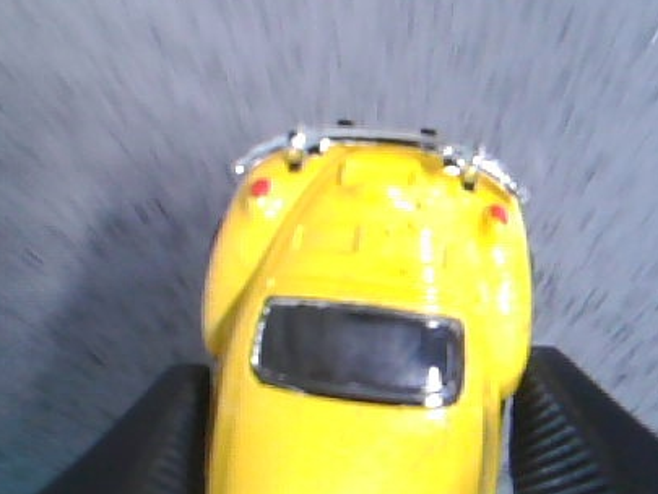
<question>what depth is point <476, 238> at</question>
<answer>0.103m</answer>
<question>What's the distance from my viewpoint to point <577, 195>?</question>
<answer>0.207m</answer>
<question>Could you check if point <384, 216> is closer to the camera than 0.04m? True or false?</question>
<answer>false</answer>
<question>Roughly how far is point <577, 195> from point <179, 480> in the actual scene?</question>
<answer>0.144m</answer>
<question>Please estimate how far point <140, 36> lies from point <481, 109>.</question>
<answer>0.099m</answer>
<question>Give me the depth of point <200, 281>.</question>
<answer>0.232m</answer>
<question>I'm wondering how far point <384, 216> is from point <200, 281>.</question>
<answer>0.138m</answer>
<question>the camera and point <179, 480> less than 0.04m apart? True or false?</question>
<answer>false</answer>
